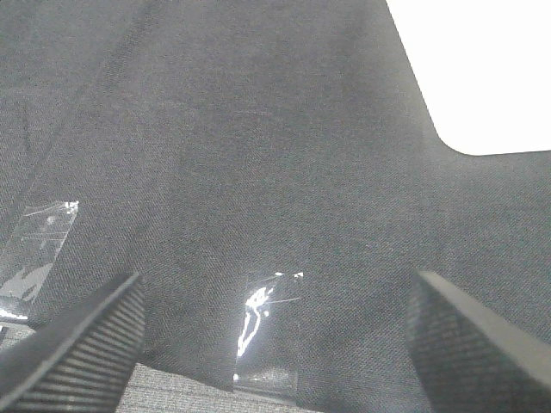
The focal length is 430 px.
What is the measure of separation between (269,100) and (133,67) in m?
0.160

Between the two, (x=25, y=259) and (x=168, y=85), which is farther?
(x=168, y=85)

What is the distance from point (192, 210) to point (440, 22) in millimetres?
373

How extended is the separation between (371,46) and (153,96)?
0.254 meters

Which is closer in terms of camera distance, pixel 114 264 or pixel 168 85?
pixel 114 264

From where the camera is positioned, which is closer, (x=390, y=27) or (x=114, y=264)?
(x=114, y=264)

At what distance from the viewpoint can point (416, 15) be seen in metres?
0.525

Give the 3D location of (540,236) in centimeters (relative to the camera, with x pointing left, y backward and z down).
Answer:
(-22.5, -37.0, 3.8)

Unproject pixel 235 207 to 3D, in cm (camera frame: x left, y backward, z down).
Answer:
(3.6, -38.5, 1.4)

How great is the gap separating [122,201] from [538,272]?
14.00 inches

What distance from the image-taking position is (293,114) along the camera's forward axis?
1.467 feet

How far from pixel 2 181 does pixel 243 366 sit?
27.7cm

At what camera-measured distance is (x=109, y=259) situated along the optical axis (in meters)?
0.356

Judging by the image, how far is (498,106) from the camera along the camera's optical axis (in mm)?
445

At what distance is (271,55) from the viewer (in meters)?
0.497

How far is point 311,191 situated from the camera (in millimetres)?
395

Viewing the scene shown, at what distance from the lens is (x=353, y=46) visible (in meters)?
0.505

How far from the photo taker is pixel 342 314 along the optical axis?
1.097 feet

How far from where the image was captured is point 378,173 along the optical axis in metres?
0.406

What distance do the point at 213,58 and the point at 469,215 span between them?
31.6cm

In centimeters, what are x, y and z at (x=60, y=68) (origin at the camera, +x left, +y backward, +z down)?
(23.7, -48.0, -13.6)
